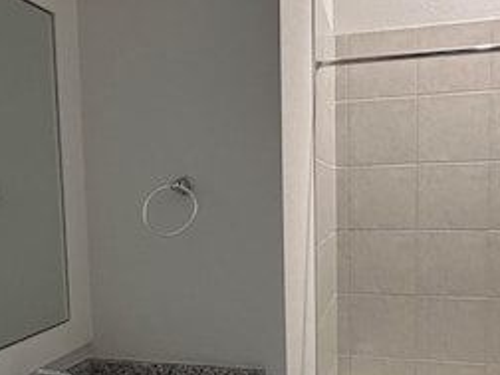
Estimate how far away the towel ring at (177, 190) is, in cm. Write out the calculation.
Edge pixels: (174, 178), (174, 237)
Physical span ~ 16.8 cm
Apparent span = 237 - 178 = 59 px
Focal length ~ 540 px
Distance from the camera = focal length * physical span / apparent span = 540 * 16.8 / 59 = 153.8 cm
